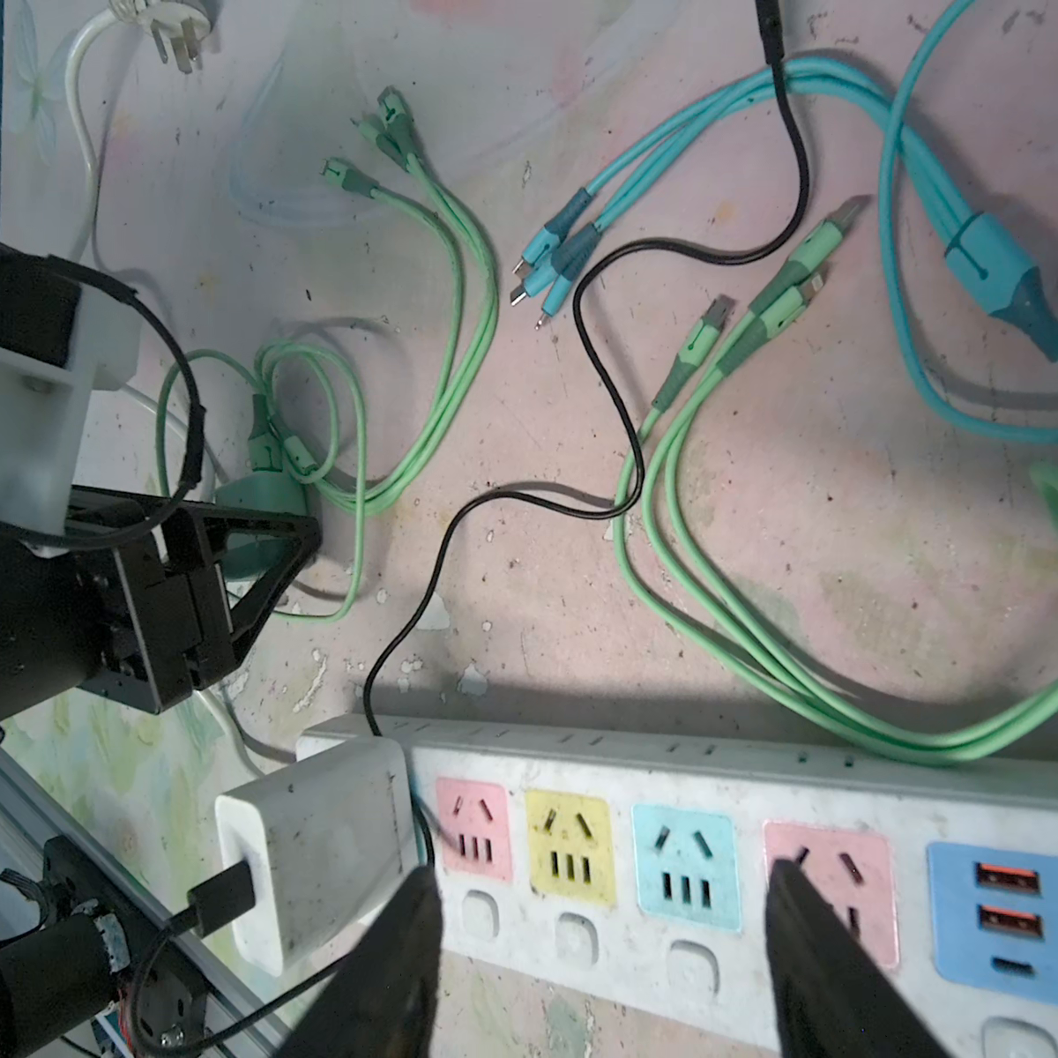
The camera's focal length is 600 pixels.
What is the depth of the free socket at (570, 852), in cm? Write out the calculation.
Real size ≈ 3.4 cm
Edge pixels: (568, 794), (573, 899)
Apparent size = √((573 − 568)² + (899 − 794)²) = 105 px
Distance from the camera = focal length × real size ÷ apparent size = 600 × 3.4 ÷ 105 = 19.4 cm
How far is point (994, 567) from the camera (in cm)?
17.0
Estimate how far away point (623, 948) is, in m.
0.197
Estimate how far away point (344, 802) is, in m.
0.209
